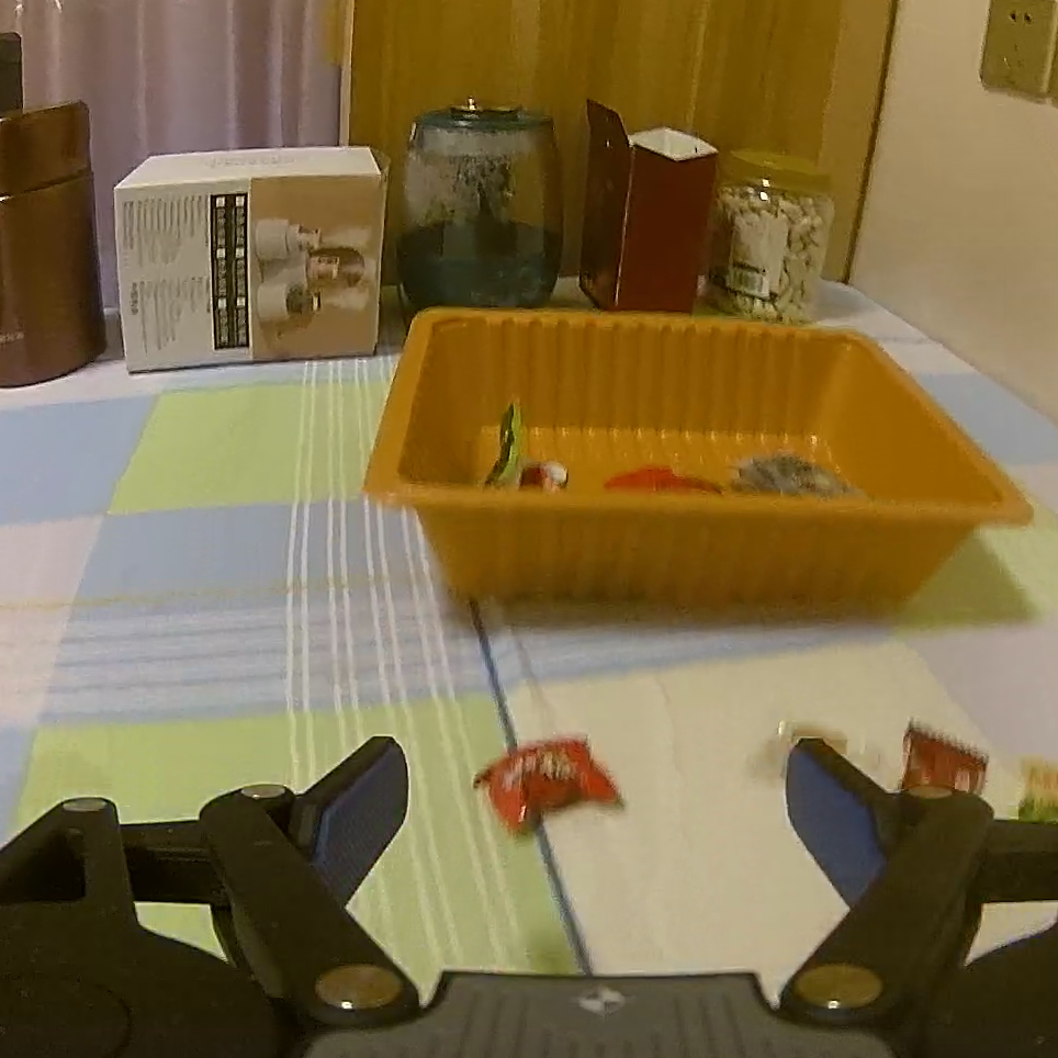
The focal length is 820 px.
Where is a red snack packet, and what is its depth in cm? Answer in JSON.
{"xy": [552, 776], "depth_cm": 25.7}
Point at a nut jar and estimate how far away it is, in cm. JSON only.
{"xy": [768, 234], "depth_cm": 64.1}
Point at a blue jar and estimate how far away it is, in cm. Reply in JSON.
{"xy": [479, 202], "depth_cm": 55.0}
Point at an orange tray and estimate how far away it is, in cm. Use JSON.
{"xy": [953, 454], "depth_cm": 37.1}
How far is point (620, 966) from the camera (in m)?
0.215
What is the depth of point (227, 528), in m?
0.371
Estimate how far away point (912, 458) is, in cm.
40.5
